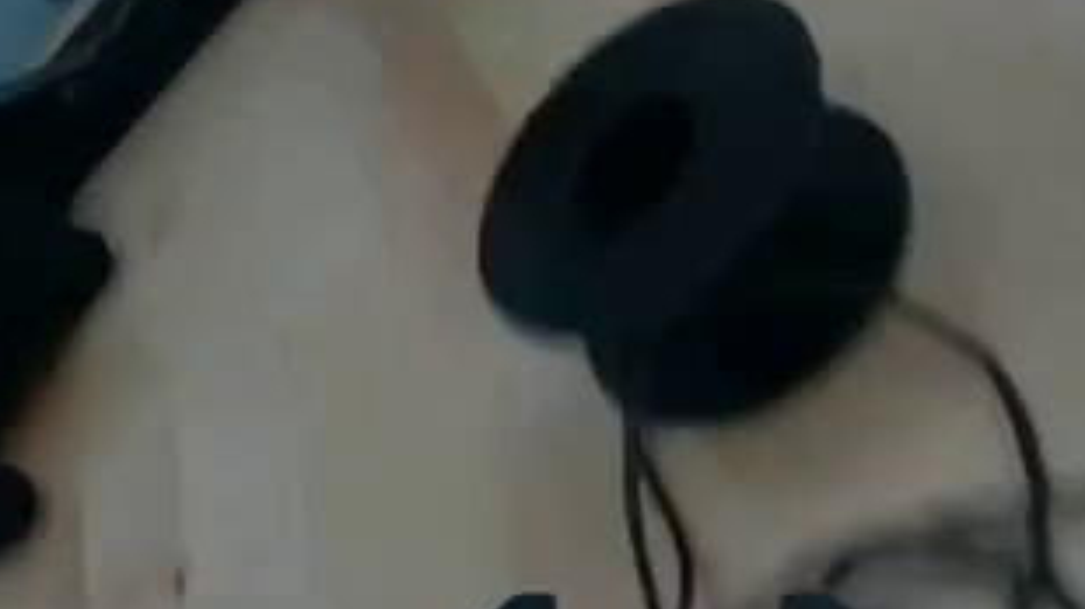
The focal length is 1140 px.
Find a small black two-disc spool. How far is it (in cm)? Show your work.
Location: (694, 229)
Edge pixels: (562, 333), (828, 106)
Span in pixels = √((828 - 562)² + (333 - 106)²) = 350 px
Physical span ≈ 5.2 cm
Depth = focal length · physical span / span in pixels = 1140 · 5.2 / 350 = 16.9 cm
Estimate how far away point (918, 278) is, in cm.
18.2
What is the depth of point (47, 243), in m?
0.399
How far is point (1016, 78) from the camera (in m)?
0.185
